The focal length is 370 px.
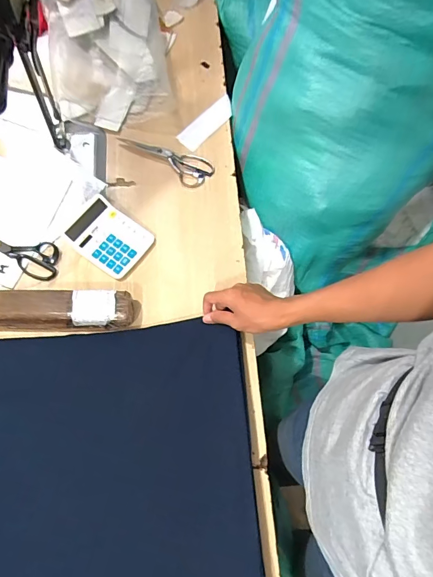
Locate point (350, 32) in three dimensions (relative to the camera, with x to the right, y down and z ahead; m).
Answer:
(0.206, -0.388, 0.706)

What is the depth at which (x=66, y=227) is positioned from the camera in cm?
72.6

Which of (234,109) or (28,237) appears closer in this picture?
(28,237)

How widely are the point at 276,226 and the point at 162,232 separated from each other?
261mm

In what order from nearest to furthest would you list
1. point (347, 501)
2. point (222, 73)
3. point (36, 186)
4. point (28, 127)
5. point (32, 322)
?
point (347, 501)
point (32, 322)
point (36, 186)
point (28, 127)
point (222, 73)

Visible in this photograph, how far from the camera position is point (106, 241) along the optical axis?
2.343 ft

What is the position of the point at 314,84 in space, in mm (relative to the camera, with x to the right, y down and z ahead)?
(163, -338, 751)

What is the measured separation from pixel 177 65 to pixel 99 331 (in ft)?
2.43

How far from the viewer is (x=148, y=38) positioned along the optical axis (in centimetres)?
95.7

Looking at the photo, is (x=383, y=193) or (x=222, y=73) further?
(x=222, y=73)

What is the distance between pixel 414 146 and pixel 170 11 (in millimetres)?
688

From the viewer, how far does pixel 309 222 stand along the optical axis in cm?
83.3

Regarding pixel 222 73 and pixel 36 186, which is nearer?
pixel 36 186

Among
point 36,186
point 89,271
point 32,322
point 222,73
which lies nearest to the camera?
point 32,322

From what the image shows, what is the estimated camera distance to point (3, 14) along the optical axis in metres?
0.57

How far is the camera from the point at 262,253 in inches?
34.27

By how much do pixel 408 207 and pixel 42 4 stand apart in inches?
38.69

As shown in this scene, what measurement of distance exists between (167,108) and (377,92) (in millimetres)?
422

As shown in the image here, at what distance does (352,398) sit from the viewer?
447 millimetres

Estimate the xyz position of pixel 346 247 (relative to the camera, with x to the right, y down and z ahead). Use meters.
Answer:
(0.279, -0.072, 0.877)

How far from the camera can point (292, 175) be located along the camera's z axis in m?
0.81

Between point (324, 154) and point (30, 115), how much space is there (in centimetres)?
63.7

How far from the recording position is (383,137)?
2.477 ft
